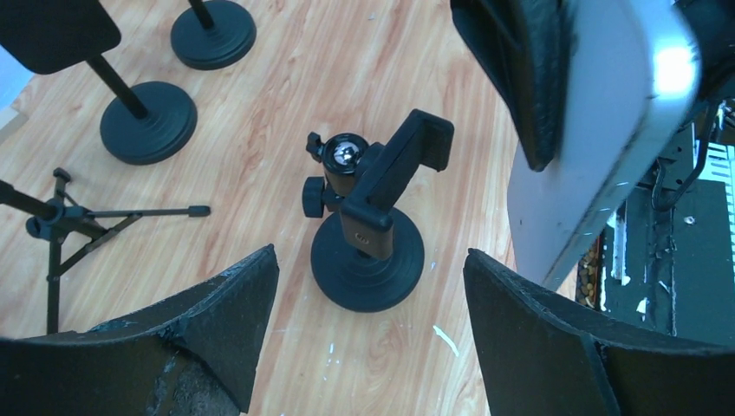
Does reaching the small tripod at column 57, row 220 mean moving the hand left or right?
Left.
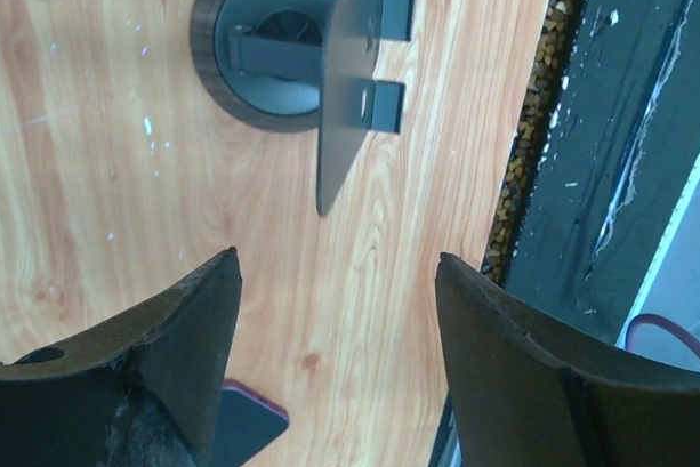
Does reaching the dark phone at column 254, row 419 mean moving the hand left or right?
Left.
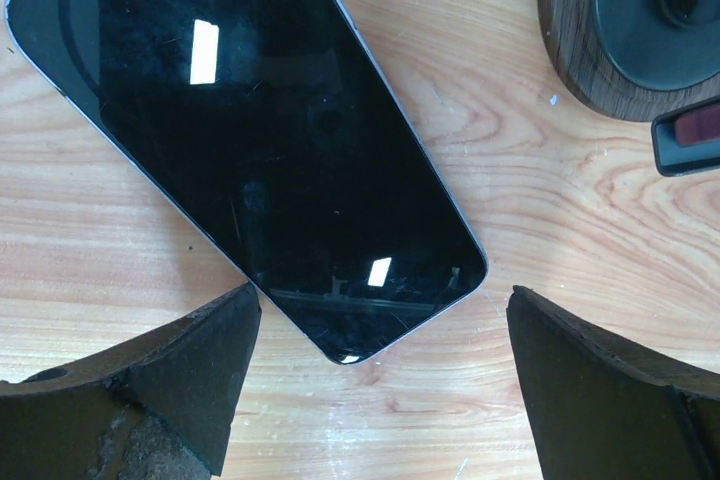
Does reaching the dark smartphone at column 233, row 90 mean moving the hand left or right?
Left.
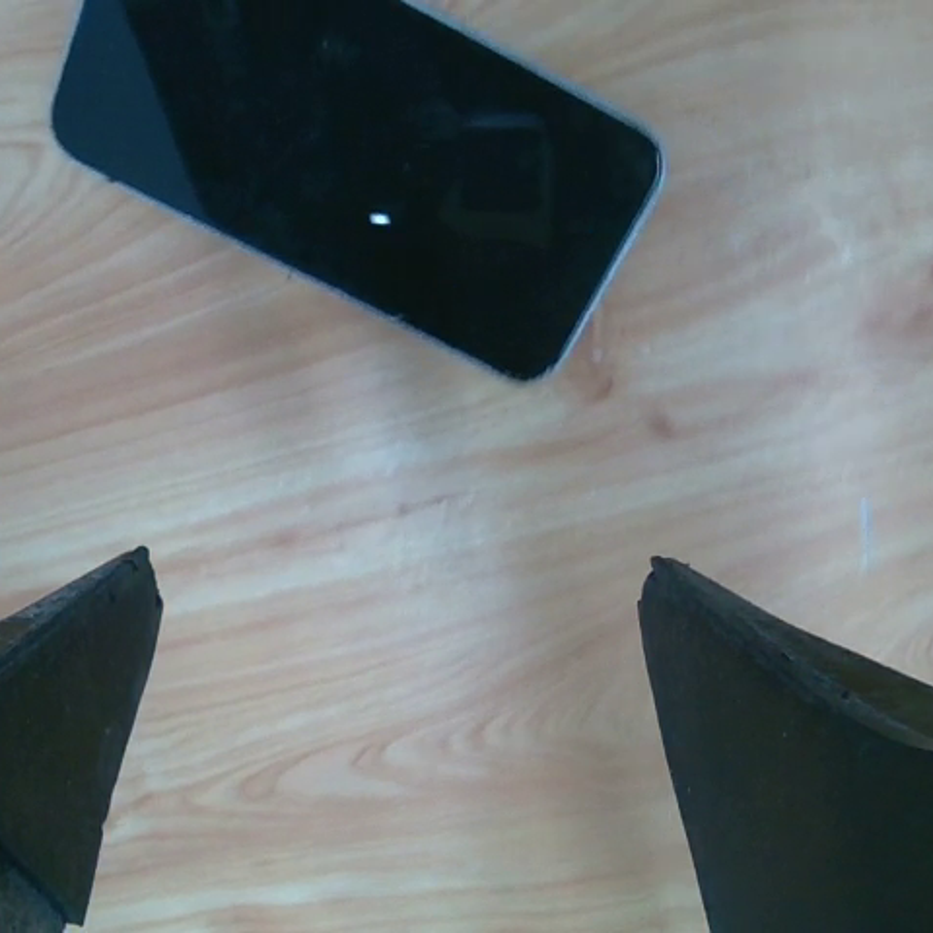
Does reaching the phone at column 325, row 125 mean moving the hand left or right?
Left.
